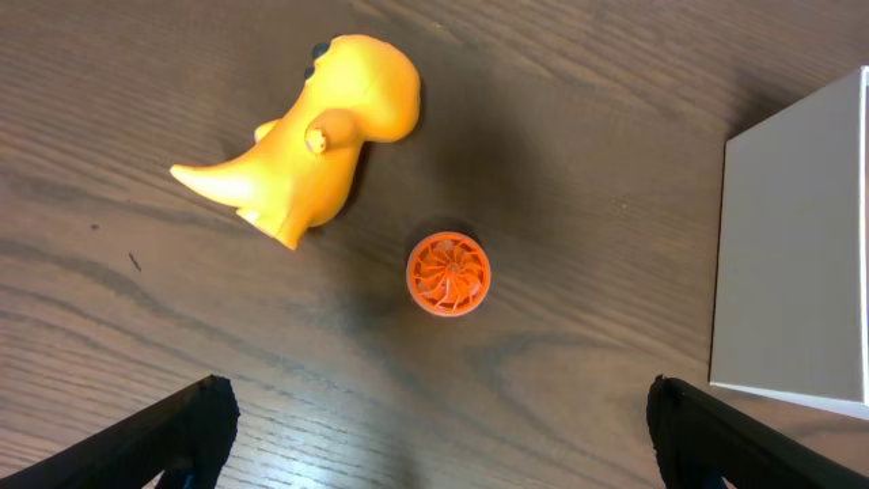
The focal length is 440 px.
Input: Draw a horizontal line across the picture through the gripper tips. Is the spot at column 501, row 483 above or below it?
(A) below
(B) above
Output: A
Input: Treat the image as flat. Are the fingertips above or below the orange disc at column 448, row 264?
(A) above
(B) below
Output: B
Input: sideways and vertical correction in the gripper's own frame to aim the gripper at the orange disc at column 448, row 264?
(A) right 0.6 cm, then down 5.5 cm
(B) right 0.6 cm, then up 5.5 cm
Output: A
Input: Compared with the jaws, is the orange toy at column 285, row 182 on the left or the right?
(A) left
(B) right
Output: A
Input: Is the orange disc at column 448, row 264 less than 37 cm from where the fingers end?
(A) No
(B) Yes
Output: B
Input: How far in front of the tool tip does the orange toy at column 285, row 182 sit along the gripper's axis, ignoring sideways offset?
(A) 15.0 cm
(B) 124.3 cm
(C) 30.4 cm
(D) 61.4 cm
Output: A
